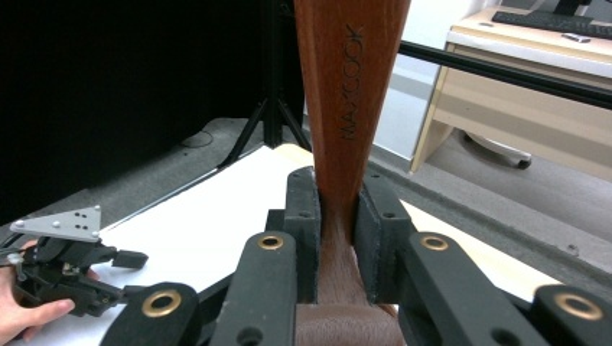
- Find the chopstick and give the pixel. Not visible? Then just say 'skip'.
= skip
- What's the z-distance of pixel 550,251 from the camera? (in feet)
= 4.4
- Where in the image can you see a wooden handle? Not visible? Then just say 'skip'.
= 348,94
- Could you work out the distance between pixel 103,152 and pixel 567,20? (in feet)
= 6.7
